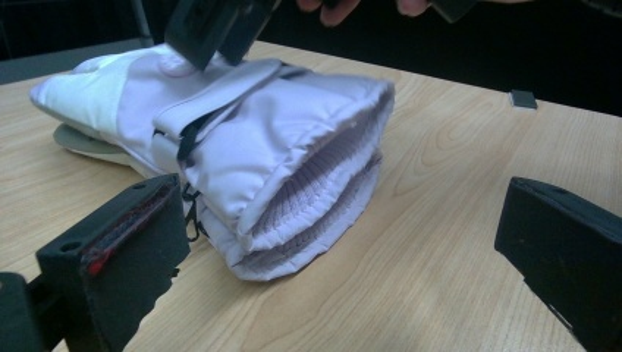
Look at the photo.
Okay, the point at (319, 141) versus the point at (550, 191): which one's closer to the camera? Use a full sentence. Of the two, the point at (319, 141) and the point at (550, 191), the one nearest the camera is the point at (550, 191).
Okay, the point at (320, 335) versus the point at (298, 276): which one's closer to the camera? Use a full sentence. Of the two, the point at (320, 335) and the point at (298, 276), the one nearest the camera is the point at (320, 335).
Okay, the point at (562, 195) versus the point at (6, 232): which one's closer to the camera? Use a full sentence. Of the two, the point at (562, 195) and the point at (6, 232), the one nearest the camera is the point at (562, 195).
